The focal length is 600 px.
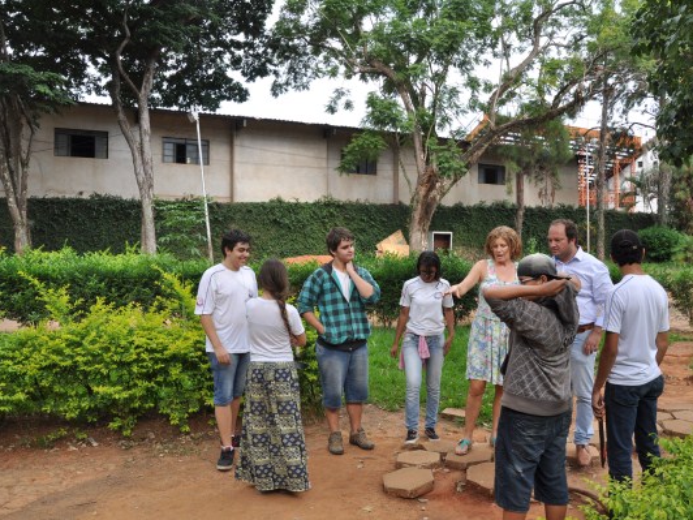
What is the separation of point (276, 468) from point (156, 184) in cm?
1899

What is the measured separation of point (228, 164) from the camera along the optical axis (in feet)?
74.2

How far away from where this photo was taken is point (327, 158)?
79.6ft

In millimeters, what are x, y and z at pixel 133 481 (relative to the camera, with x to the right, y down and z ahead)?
(-1577, 1641, 4504)

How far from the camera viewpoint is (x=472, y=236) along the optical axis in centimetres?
2697

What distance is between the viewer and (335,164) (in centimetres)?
2449

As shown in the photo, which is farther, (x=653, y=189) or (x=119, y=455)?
(x=653, y=189)

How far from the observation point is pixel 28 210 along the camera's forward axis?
1905 centimetres

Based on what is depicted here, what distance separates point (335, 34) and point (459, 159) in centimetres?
568

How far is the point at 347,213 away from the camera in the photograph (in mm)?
24070

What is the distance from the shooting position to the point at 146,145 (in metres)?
18.8

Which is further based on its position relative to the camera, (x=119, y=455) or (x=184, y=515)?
(x=119, y=455)

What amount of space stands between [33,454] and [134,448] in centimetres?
81

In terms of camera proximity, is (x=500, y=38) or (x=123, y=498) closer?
(x=123, y=498)

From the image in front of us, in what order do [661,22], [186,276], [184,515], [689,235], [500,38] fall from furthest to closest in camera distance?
[689,235] → [500,38] → [186,276] → [661,22] → [184,515]

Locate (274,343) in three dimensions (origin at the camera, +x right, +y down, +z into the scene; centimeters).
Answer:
(-50, 58, 417)

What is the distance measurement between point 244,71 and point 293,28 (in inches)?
114

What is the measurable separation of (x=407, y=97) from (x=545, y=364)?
17797mm

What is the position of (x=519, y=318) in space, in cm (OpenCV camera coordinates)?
(82, 28, 285)

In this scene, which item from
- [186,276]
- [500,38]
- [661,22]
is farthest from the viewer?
[500,38]

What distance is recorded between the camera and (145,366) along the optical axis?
17.5ft

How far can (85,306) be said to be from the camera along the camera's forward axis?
32.8 ft

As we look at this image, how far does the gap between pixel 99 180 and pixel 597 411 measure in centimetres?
2011
